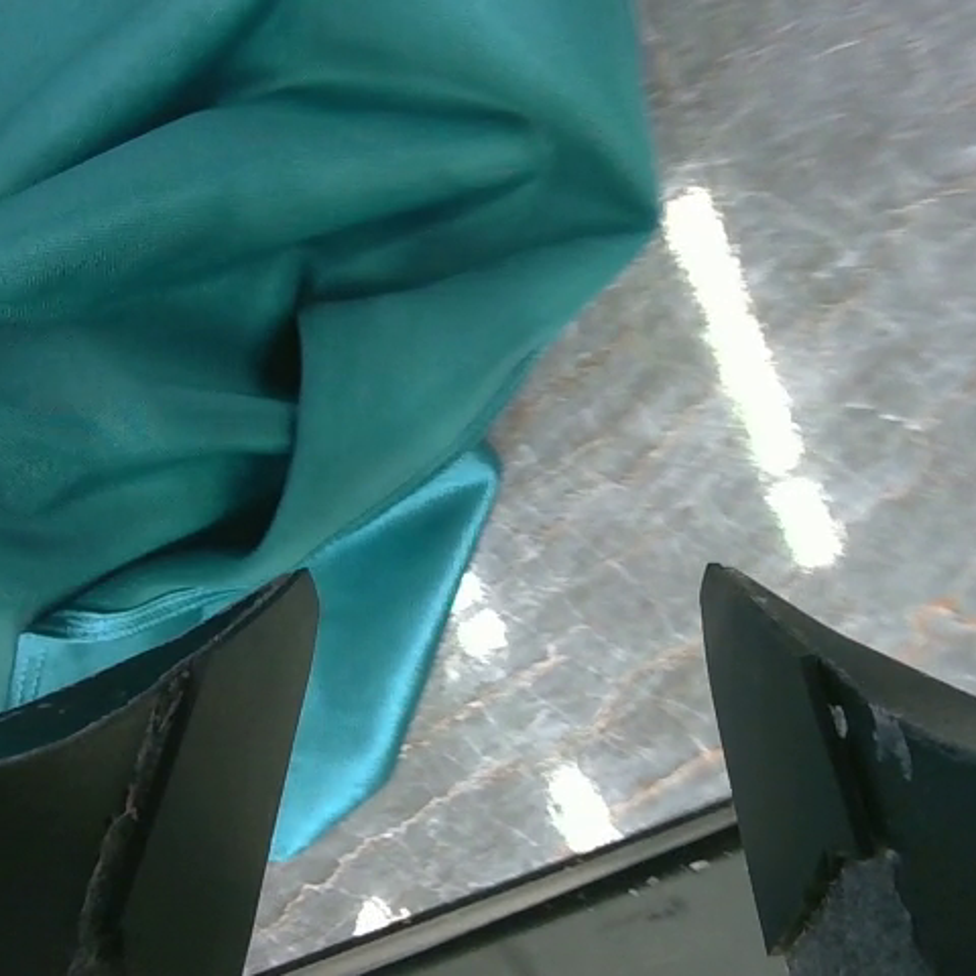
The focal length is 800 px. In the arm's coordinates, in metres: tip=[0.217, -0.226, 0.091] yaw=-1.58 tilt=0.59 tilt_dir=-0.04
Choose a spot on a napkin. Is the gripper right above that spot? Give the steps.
Napkin: at (220, 306)
Where the gripper would land: (503, 476)
Gap right in the image ≈ -0.061 m
Gap up in the image ≈ 0.049 m
Image right, in the arm's axes = (cos(yaw), sin(yaw)) = (cos(-1.58), sin(-1.58)) = (-0.009, -1.000)
Image up, in the arm's axes = (-sin(yaw), cos(yaw)) = (1.000, -0.009)
Move = gap right × image right + gap up × image up = -0.061 × (-0.009, -1.000) + 0.049 × (1.000, -0.009) = (0.050, 0.061) m
Goal = tip + move = (0.217, -0.226) + (0.050, 0.061) = (0.267, -0.165) m
Distance to move = √(0.050² + 0.061²) = 0.079 m
Lined up (within 0.02 m)? 0.079 ≥ 0.02, so no
